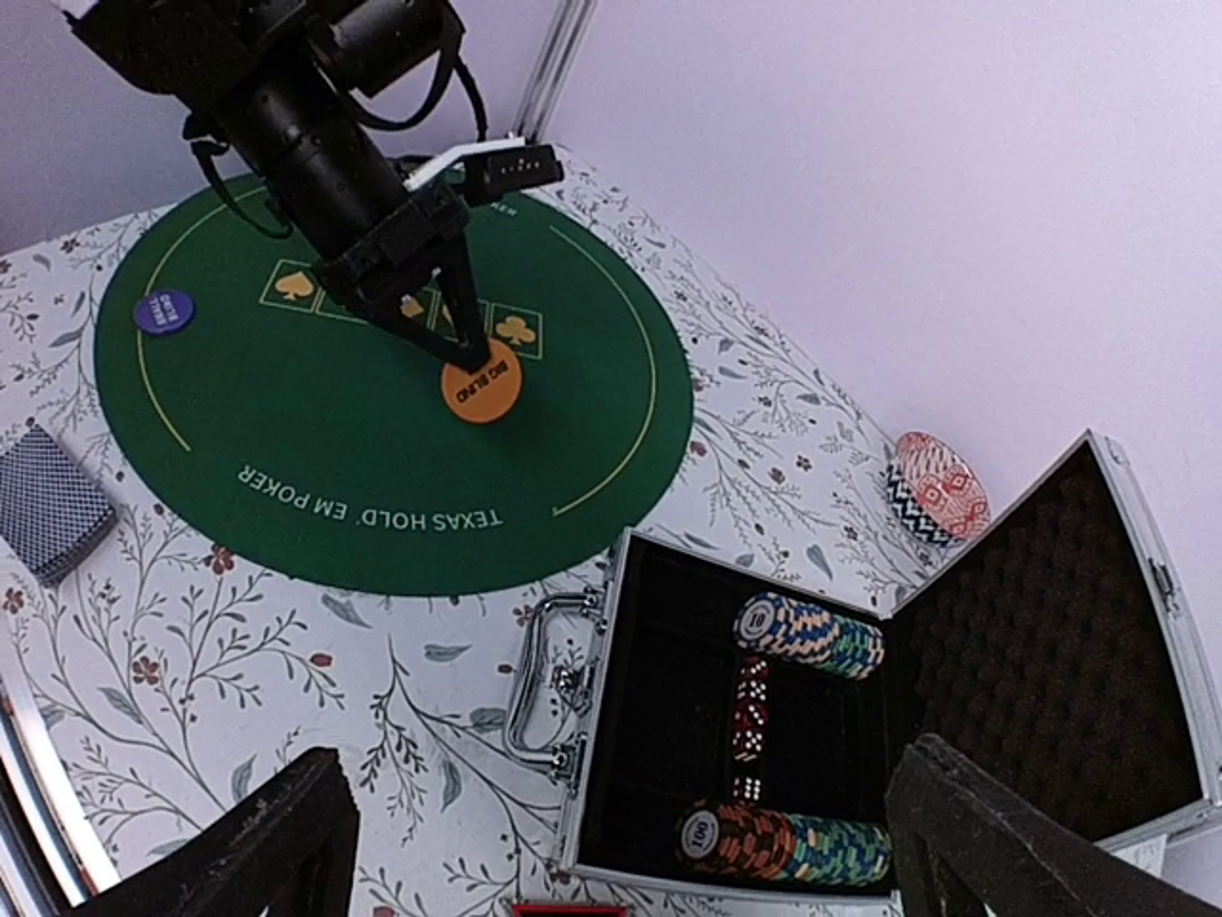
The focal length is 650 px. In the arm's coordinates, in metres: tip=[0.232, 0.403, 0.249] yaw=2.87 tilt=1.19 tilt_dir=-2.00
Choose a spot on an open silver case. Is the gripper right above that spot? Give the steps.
Open silver case: pixel (1070, 629)
Going straight down, the gripper lands at: (443, 874)
Offset right in the image ≈ 0.278 m
Offset up in the image ≈ 0.086 m
Image right, in the arm's axes = (cos(yaw), sin(yaw)) = (cos(2.87), sin(2.87)) = (-0.963, 0.268)
Image up, in the arm's axes = (-sin(yaw), cos(yaw)) = (-0.268, -0.963)
Move = offset right · image right + offset up · image up = 0.278 · (-0.963, 0.268) + 0.086 · (-0.268, -0.963) = (-0.291, -0.008) m
Goal = tip + move = (0.232, 0.403) + (-0.291, -0.008) = (-0.059, 0.395) m
Length of the move = √((-0.291)² + (-0.008)²) = 0.291 m
Lined up (within 0.02 m)? 0.291 ≥ 0.02, so no
